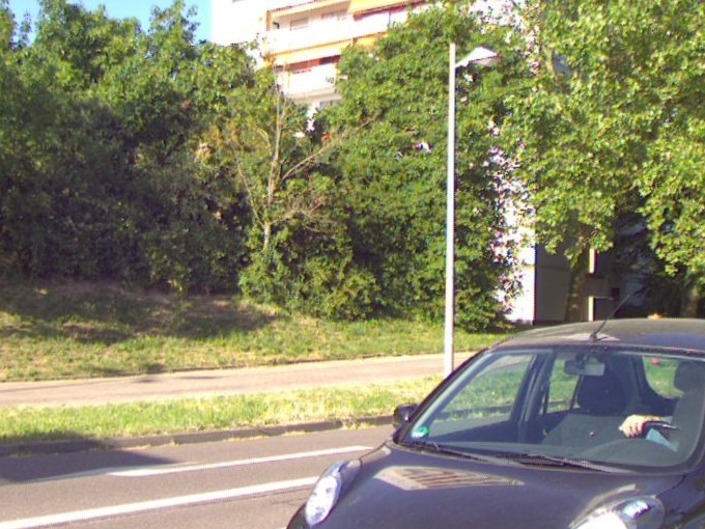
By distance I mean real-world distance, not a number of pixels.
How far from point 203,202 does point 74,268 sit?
172 inches

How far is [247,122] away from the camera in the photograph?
29634 millimetres

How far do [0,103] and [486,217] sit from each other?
15919 mm

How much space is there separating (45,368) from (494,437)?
16533mm

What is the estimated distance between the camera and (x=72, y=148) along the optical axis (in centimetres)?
2929

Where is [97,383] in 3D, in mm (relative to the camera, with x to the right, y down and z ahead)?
(-4879, 2198, 19279)

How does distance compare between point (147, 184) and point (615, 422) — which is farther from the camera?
point (147, 184)

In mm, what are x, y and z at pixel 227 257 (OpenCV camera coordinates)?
(-3579, -180, 29180)

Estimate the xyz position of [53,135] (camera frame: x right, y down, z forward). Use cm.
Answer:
(-863, -362, 2903)

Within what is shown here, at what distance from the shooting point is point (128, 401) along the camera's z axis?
1573cm

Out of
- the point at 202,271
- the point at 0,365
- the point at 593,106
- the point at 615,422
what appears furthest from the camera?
the point at 593,106

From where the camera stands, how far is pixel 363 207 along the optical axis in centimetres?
3249

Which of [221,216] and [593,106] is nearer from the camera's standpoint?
[221,216]

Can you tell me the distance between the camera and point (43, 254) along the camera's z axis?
25.7m

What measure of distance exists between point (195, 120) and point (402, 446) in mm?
28036

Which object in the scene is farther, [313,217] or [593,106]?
[593,106]

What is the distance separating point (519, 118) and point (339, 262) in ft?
29.8

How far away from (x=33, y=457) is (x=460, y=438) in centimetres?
703

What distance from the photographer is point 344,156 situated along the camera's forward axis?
3308 cm

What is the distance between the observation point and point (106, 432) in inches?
483

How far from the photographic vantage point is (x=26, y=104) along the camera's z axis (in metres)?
25.6

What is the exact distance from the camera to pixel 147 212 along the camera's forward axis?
2785 centimetres

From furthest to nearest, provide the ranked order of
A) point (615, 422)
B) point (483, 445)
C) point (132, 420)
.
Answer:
point (132, 420)
point (615, 422)
point (483, 445)
